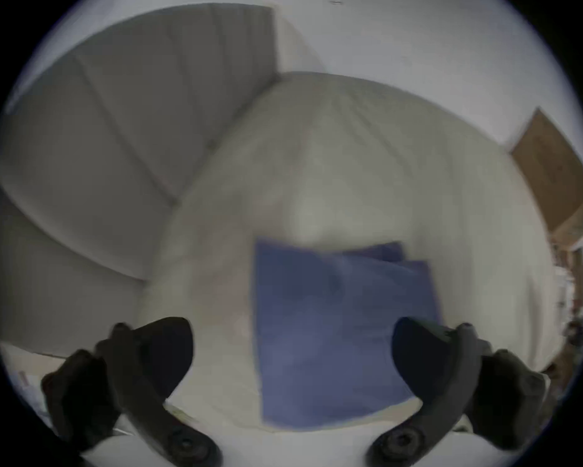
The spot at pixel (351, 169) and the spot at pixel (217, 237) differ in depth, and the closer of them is the spot at pixel (217, 237).
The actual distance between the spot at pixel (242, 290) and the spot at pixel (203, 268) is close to 7 cm.
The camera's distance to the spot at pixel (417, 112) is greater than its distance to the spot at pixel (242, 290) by 22 cm.
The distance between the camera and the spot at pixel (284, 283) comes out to 22 cm.
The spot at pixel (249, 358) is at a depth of 18 cm.
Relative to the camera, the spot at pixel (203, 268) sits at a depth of 25 cm.
